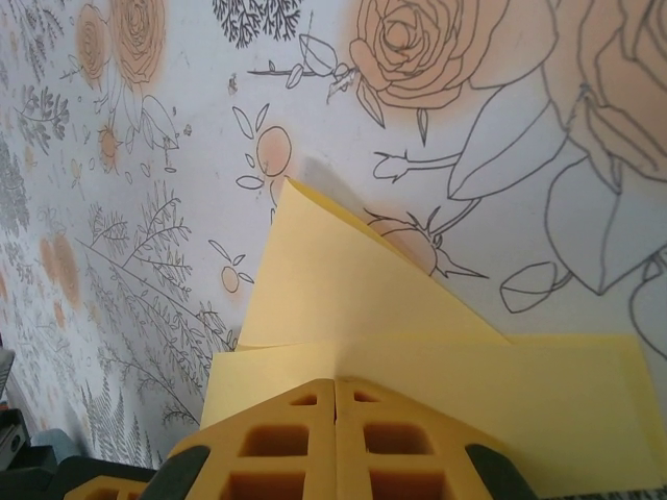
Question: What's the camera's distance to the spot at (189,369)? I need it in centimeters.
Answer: ~15.1cm.

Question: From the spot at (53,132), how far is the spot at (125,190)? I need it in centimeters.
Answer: ~9.0cm.

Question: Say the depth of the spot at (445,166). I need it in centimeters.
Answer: ~6.7cm.

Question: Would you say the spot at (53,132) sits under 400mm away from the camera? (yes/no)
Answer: Yes.

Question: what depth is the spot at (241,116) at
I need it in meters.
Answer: ~0.101m.

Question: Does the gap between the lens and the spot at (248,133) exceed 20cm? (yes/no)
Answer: No.

